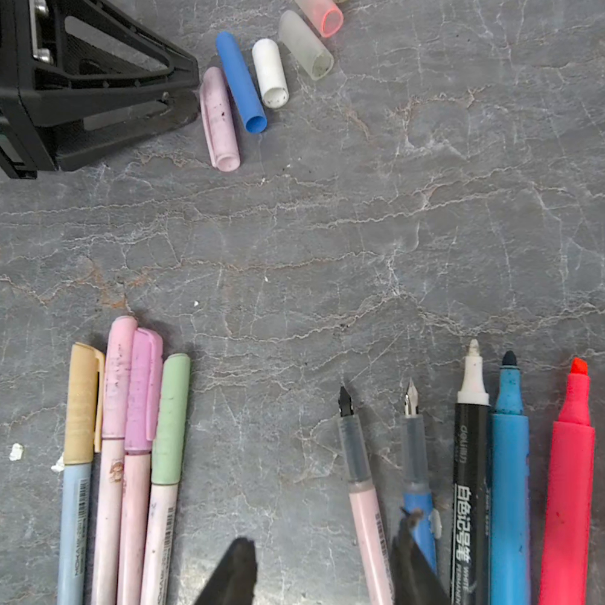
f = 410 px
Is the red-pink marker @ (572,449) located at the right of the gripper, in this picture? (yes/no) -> Yes
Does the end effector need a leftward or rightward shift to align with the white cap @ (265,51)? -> Left
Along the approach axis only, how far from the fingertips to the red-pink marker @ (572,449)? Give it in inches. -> 2.5 inches
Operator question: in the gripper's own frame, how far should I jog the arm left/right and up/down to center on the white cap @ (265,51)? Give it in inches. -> Left: 1.1 inches / up: 4.6 inches
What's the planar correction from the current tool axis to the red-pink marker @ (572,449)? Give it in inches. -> Right: 4.0 inches / down: 0.9 inches
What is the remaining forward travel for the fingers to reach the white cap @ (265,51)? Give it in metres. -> 0.204 metres
